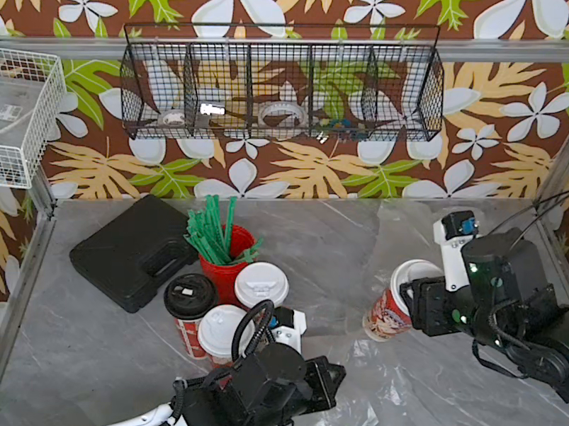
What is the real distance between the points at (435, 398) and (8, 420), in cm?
74.9
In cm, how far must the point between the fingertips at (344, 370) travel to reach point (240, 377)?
23.2
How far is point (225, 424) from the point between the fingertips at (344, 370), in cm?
23.9
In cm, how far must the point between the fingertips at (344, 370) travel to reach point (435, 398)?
26.5
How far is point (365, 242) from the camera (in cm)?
114.7
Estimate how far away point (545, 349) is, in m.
0.473
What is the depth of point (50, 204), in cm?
124.4
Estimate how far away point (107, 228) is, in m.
1.112
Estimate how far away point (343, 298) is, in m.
1.063
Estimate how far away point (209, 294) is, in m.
0.849
